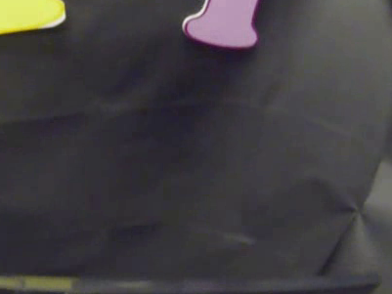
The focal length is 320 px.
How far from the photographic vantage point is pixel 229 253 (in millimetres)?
747

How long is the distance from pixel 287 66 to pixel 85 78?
356 millimetres

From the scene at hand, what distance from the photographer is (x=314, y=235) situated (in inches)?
25.31

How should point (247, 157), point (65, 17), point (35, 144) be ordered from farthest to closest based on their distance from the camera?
point (247, 157)
point (35, 144)
point (65, 17)

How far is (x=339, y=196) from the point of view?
0.602 m

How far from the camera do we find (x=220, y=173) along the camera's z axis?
25.87 inches

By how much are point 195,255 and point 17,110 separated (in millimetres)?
570

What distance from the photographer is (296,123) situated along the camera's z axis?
1.925 feet

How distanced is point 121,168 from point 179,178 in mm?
121

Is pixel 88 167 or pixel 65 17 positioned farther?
pixel 88 167

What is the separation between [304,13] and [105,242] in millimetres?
717

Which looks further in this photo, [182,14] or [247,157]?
[247,157]

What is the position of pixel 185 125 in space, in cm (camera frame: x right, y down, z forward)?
(-1.9, -4.6, 58.7)

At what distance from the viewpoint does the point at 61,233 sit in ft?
2.132

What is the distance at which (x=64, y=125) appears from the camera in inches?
20.48

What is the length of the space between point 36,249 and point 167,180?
0.385m

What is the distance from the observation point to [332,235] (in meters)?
0.626

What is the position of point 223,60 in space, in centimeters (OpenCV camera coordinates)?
(5.5, -17.6, 53.6)

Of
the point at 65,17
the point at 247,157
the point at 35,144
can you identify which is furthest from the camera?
the point at 247,157

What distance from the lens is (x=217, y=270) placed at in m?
0.771

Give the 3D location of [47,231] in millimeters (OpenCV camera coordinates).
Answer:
(-336, 216, 637)

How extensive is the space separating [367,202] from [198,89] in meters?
0.423
